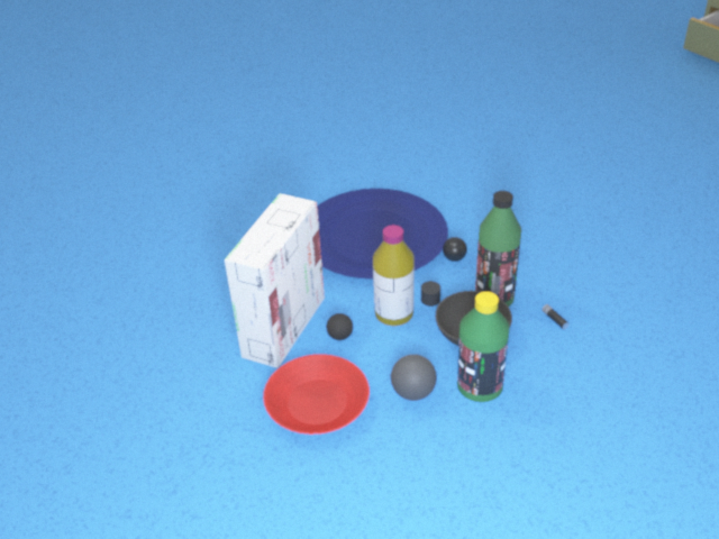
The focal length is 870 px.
**I want to know how far the spot at (132, 104) is from the camera. Roughly is fine.**
1.9 m

**How far is the cap seen at (430, 293) from where the picture was taken? Roughly is fine.**
1.4 m

**Estimate the real-world distance between the bottle seen at (393, 279) and the cap seen at (430, 293). Roughly is fine.**
0.1 m

**Which of the two, the spot at (446, 143) or the spot at (493, 229), is further from the camera?**
the spot at (446, 143)

**What is the Euclidean distance between the spot at (132, 104) and the plate seen at (365, 222)? Roughly is fine.**
0.7 m

